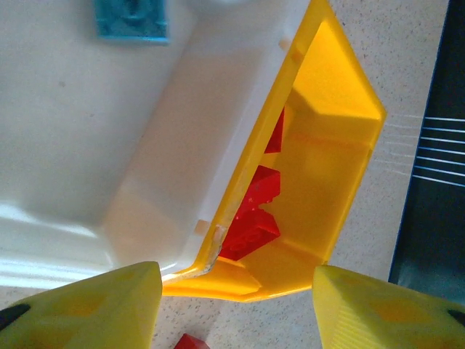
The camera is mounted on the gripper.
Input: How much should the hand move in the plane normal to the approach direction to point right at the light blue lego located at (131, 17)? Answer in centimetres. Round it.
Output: left by 5, up by 8
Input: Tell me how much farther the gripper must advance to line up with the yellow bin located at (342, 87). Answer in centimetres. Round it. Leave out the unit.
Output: 13
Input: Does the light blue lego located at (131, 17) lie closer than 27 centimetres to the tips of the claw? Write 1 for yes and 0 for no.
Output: 1
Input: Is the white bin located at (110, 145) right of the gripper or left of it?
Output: left
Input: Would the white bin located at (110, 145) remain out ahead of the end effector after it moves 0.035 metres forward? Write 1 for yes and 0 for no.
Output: 1
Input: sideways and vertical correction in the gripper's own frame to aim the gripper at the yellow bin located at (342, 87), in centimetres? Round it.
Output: right by 7, up by 4
